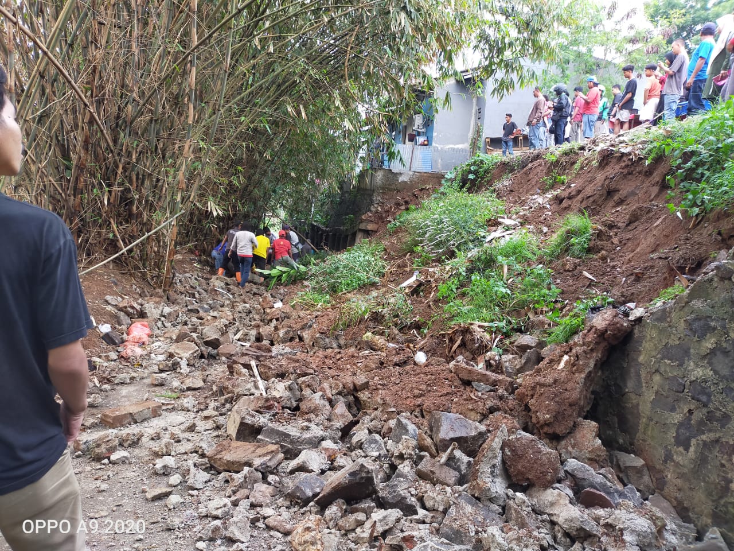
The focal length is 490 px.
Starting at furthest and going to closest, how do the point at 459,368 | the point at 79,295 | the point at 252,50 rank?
the point at 252,50 → the point at 459,368 → the point at 79,295

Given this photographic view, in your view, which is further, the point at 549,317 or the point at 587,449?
the point at 549,317

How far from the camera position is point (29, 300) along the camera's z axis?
4.01 ft

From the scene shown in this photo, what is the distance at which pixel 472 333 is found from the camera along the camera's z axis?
4180 mm

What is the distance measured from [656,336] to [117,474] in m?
3.21

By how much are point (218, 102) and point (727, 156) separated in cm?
542

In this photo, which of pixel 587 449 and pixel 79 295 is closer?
pixel 79 295

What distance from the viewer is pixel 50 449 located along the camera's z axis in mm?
1263

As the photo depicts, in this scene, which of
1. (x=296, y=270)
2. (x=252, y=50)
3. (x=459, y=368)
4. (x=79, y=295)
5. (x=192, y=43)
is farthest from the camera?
(x=296, y=270)

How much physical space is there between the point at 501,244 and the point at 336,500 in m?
3.90

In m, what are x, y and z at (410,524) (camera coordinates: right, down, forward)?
(0.20, 1.14, 2.27)

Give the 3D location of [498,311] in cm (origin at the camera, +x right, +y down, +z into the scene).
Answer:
(118, 33, 446)

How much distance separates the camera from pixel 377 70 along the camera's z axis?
741 centimetres

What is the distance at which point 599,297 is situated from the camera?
3.73 m

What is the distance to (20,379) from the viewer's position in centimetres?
123

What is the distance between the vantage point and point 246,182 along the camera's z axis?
998 centimetres

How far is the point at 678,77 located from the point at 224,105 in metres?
6.27

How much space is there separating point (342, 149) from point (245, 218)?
9.00ft

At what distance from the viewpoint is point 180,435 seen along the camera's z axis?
3.24 meters

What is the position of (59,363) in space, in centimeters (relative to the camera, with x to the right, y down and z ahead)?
(-77, 22, 124)

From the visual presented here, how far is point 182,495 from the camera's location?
262 cm

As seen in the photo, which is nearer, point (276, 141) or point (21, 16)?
point (21, 16)

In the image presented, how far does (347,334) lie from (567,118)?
6973 mm
